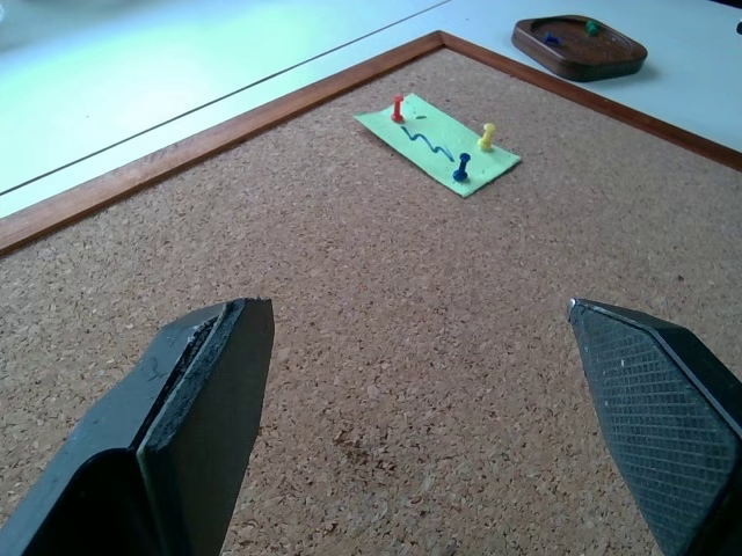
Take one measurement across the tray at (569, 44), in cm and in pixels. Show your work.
Physical span: about 10.3 cm
Endpoints: (518, 21), (634, 74)
Span in pixels = sqrt((634 - 518)^2 + (74 - 21)^2) = 128 px
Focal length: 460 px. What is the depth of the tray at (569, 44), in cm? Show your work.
Depth = focal length * physical span / span in pixels = 460 * 10.3 / 128 = 37.0 cm
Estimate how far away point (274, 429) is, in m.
0.142
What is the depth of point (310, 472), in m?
0.134
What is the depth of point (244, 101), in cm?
29.3
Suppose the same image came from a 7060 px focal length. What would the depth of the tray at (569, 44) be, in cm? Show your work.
Depth = focal length * physical span / span in pixels = 7060 * 10.3 / 128 = 568.1 cm
